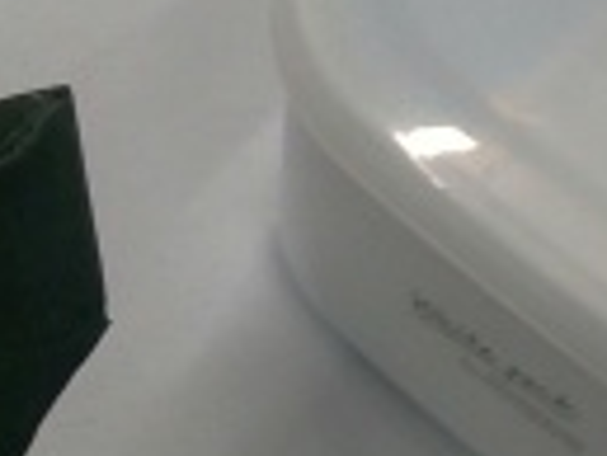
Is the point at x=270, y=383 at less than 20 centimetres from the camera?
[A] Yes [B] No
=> A
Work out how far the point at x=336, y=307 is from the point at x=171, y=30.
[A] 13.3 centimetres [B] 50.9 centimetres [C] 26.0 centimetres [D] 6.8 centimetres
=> D
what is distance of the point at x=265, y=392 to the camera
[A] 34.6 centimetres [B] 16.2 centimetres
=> B
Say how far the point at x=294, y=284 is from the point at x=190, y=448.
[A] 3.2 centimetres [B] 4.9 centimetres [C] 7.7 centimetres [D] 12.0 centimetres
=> A
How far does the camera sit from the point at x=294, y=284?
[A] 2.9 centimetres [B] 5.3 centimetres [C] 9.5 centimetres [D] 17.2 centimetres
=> D
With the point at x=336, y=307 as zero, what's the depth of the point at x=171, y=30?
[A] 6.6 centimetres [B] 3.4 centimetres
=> B
